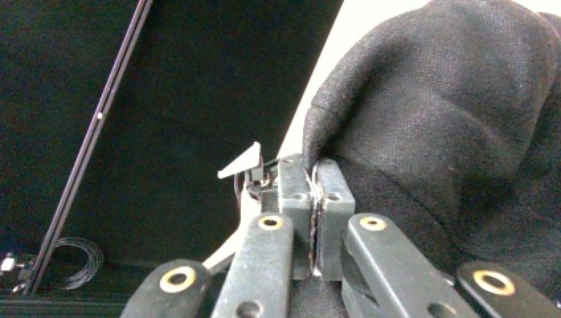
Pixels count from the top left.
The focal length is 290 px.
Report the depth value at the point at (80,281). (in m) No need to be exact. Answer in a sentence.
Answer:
Its depth is about 1.2 m.
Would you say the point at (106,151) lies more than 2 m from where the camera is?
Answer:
no
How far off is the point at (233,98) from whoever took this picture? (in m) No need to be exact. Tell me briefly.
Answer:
Close to 1.3 m.
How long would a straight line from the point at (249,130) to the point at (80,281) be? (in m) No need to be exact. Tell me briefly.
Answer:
Looks like 1.0 m.
